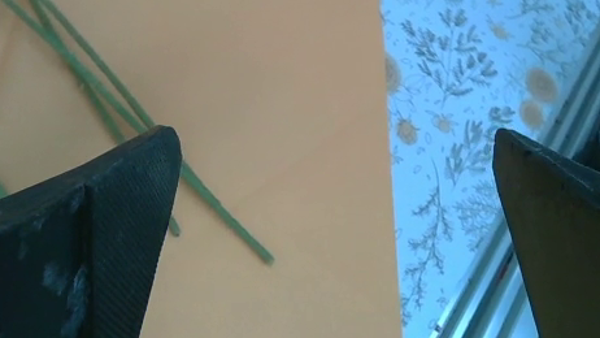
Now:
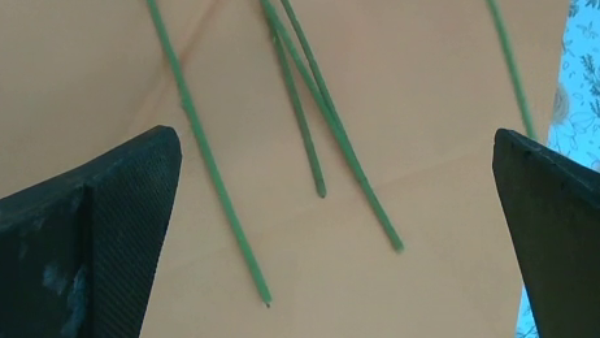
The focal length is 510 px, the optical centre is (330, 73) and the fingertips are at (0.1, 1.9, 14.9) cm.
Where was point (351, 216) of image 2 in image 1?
[211, 244]
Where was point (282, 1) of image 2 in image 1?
[80, 45]
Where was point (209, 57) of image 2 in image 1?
[9, 127]
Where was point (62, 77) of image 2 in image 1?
out of view
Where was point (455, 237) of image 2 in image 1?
[322, 231]
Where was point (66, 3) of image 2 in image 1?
out of view
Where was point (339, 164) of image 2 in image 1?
[187, 196]
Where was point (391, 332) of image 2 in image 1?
out of view
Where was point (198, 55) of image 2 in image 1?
out of view
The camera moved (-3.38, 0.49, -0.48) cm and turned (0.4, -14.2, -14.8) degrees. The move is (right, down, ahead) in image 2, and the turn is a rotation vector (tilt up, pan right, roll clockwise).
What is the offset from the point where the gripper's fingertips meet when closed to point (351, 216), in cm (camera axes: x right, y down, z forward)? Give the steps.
Match in image 1: (211, 244)
Lens distortion: small
Without the rotation = (211, 244) rotated by (-0.4, 14.2, 14.8) degrees = (299, 223)
Disparity in x = 299 - 351 = -52 px
Pixels from centre = 299 - 330 = -31 px
Depth = (focal length * move right - pixels from centre * move ahead) / disparity = (510 * (-3.38) - (-31) * (-0.48)) / (-52) = (-1723.8 - 14.88) / (-52) = -1738.68 / (-52) = 33.4 cm
Right of the camera = (x - centre x) * depth / focal length = (351 - 330) * 33.4 / 510 = 1.4 cm
Down from the camera = (y - centre y) * depth / focal length = (216 - 73) * 33.4 / 510 = 9.4 cm
Offset = (right, down, depth) - fingertips = (1.4, 9.4, 33.4) - (0.1, 1.9, 14.9) = (1.3, 7.5, 18.5) cm
If I closed now, would that point be between the fingertips? no
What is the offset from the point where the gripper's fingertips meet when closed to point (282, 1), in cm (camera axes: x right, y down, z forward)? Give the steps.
Match in image 1: (80, 45)
Lens distortion: small
Without the rotation = (80, 45) rotated by (-0.4, 14.2, 14.8) degrees = (235, 8)
Disparity in x = 235 - 282 = -47 px
Pixels from centre = 235 - 330 = -95 px
Depth = (focal length * move right - pixels from centre * move ahead) / disparity = (510 * (-3.38) - (-95) * (-0.48)) / (-47) = (-1723.8 - 45.6) / (-47) = -1769.4 / (-47) = 37.6 cm
Right of the camera = (x - centre x) * depth / focal length = (282 - 330) * 37.6 / 510 = -3.5 cm
Down from the camera = (y - centre y) * depth / focal length = (1 - 73) * 37.6 / 510 = -5.3 cm
Offset = (right, down, depth) - fingertips = (-3.5, -5.3, 37.6) - (0.1, 1.9, 14.9) = (-3.6, -7.2, 22.7) cm
If I closed now, would that point be between the fingertips? no
